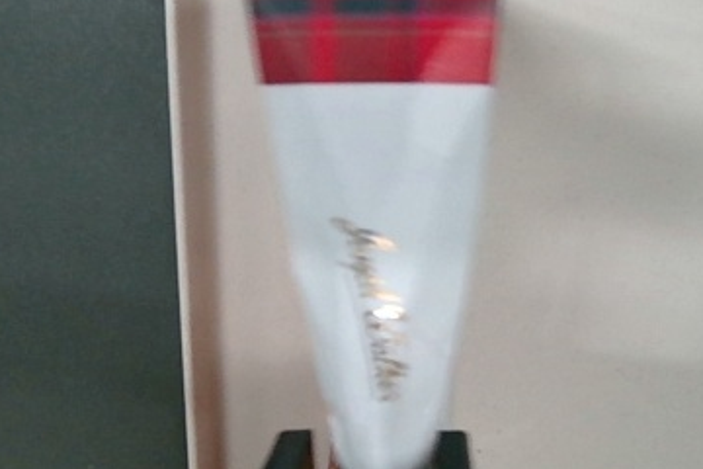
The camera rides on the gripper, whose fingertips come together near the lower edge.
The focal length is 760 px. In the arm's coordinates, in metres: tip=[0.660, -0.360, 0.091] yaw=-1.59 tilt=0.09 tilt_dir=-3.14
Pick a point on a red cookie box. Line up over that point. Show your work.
Red cookie box: pixel (377, 272)
Where the gripper would land: (365, 465)
Error right in the picture ≈ 0.005 m
Error up in the picture ≈ 0.050 m
Picture right, in the arm's axes = (cos(yaw), sin(yaw)) = (cos(-1.59), sin(-1.59)) = (-0.019, -1.000)
Picture up, in the arm's axes = (-sin(yaw), cos(yaw)) = (1.000, -0.019)
Move = error right × picture right + error up × picture up = 0.005 × (-0.019, -1.000) + 0.050 × (1.000, -0.019) = (0.050, -0.006) m
Target = tip + move = (0.660, -0.360) + (0.050, -0.006) = (0.710, -0.366) m
Distance to move = √(0.050² + (-0.006)²) = 0.050 m
Lined up already (within 0.02 m)? 0.050 ≥ 0.02, so no
